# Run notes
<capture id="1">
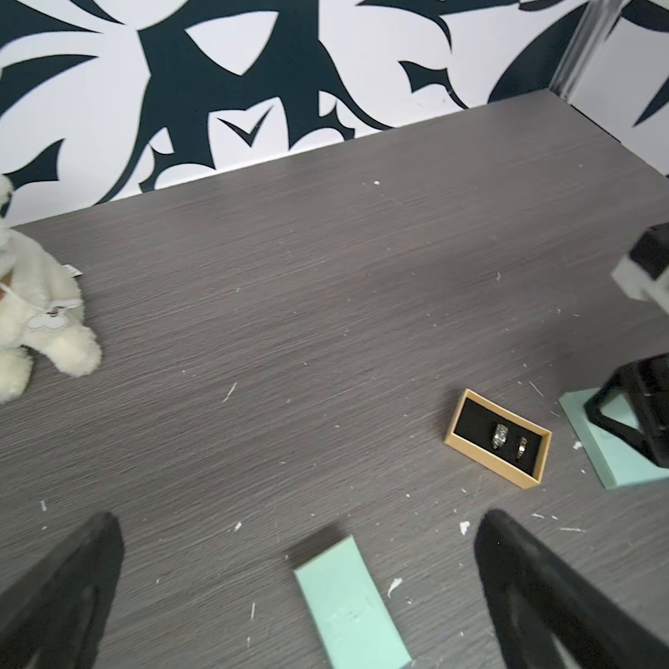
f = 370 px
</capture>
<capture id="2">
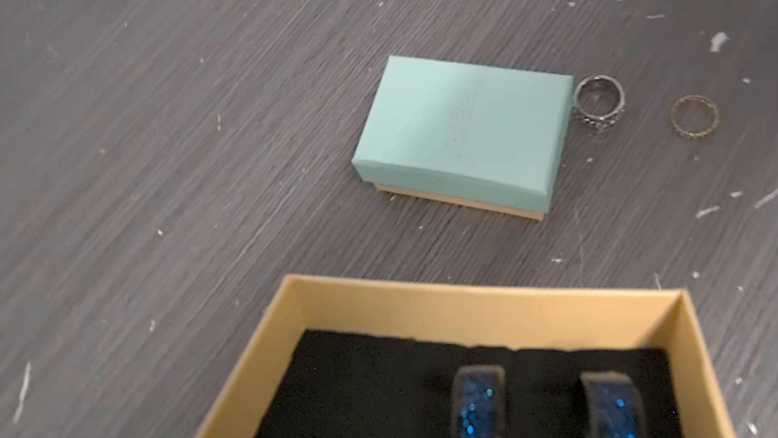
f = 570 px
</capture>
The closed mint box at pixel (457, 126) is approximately 5.5 cm in width.
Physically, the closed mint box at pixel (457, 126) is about 8.1 cm in length.
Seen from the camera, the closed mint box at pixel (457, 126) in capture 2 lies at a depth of 22.6 cm.
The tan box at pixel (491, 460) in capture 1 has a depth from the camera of 32.8 cm.
